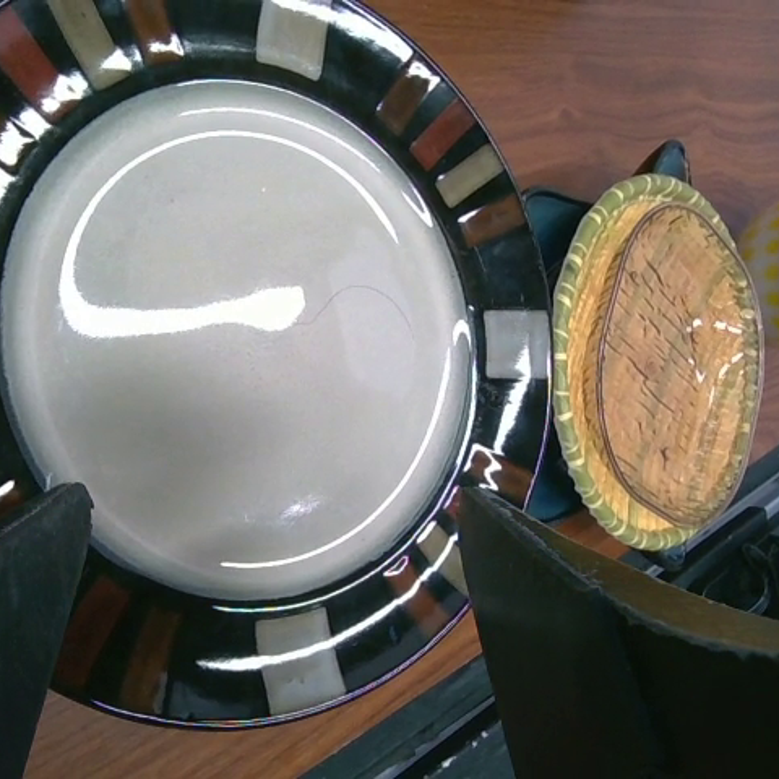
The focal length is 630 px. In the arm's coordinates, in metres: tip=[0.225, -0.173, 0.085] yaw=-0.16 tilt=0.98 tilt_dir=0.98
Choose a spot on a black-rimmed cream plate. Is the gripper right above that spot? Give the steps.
Black-rimmed cream plate: at (190, 258)
Going straight down, the gripper lands at: (197, 479)
Offset right in the picture: about -0.002 m
Offset up in the picture: about 0.064 m
Picture right, in the arm's axes = (cos(yaw), sin(yaw)) = (cos(-0.16), sin(-0.16)) = (0.987, -0.159)
Picture up, in the arm's axes = (-sin(yaw), cos(yaw)) = (0.159, 0.987)
Move = offset right * picture right + offset up * picture up = -0.002 * (0.987, -0.159) + 0.064 * (0.159, 0.987) = (0.008, 0.063) m
Goal = tip + move = (0.225, -0.173) + (0.008, 0.063) = (0.233, -0.110) m
Length of the move = sqrt(0.008^2 + 0.063^2) = 0.064 m
Lined up (within 0.02 m)? 0.064 >= 0.02, so no
